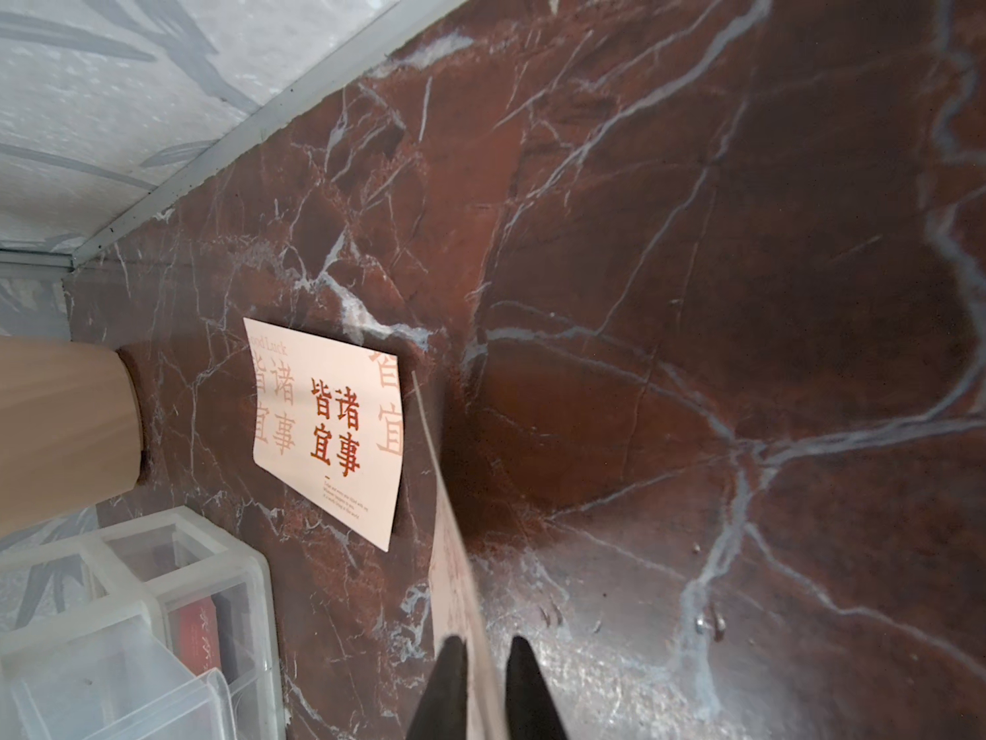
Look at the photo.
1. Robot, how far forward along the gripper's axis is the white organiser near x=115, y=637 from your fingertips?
Approx. 11.3 cm.
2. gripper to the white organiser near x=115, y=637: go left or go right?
It's left for the white organiser near x=115, y=637.
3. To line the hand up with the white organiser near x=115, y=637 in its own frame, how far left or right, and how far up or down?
You'd move 21.8 cm left and 14.8 cm down.
